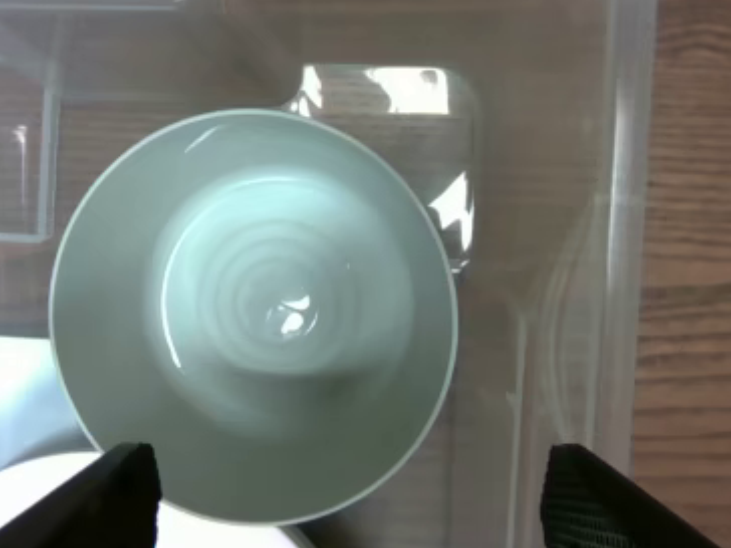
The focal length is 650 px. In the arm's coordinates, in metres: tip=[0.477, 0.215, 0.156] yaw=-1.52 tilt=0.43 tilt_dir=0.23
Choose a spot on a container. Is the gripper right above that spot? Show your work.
Container: at (480, 73)
Going straight down, the gripper lands at: (372, 344)
Offset right in the image ≈ 0.041 m
Offset up in the image ≈ 0.101 m
Image right, in the arm's axes = (cos(yaw), sin(yaw)) = (cos(-1.52), sin(-1.52)) = (0.051, -0.999)
Image up, in the arm's axes = (-sin(yaw), cos(yaw)) = (0.999, 0.051)
Move = offset right × image right + offset up × image up = 0.041 × (0.051, -0.999) + 0.101 × (0.999, 0.051) = (0.103, -0.036) m
Target = tip + move = (0.477, 0.215) + (0.103, -0.036) = (0.580, 0.179) m
Distance to move = √(0.103² + (-0.036)²) = 0.109 m
Lined up (within 0.02 m)? 0.109 ≥ 0.02, so no
